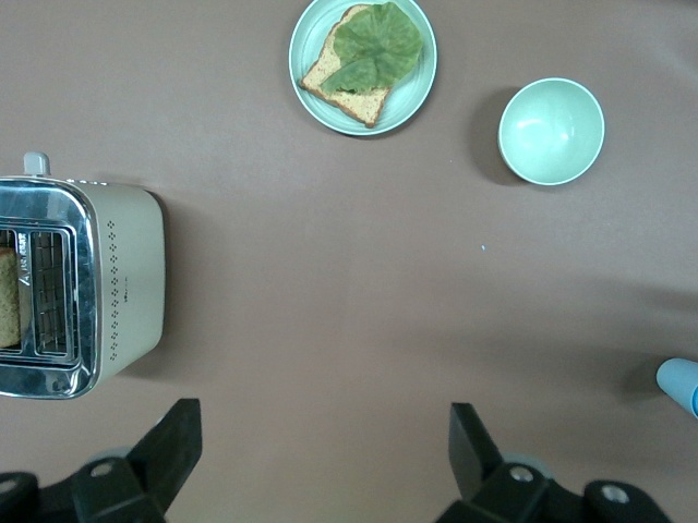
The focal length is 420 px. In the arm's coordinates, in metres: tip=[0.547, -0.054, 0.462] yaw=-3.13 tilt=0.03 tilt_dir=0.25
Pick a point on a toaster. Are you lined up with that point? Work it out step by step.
Toaster: at (77, 289)
Where the gripper would land: (354, 278)
Offset right in the image ~ -0.298 m
Offset up in the image ~ 0.013 m, ignoring height (the point only appears below the landing spot because of the viewpoint)
Image right, in the arm's axes = (cos(yaw), sin(yaw)) = (cos(-3.13), sin(-3.13)) = (-1.000, -0.012)
Image up, in the arm's axes = (-sin(yaw), cos(yaw)) = (0.012, -1.000)
Move = offset right * image right + offset up * image up = -0.298 * (-1.000, -0.012) + 0.013 * (0.012, -1.000) = (0.298, -0.009) m
Target = tip + move = (0.547, -0.054) + (0.298, -0.009) = (0.845, -0.063) m
Length of the move = sqrt(0.298**2 + (-0.009)**2) = 0.298 m
Lined up (within 0.02 m)? 0.298 >= 0.02, so no
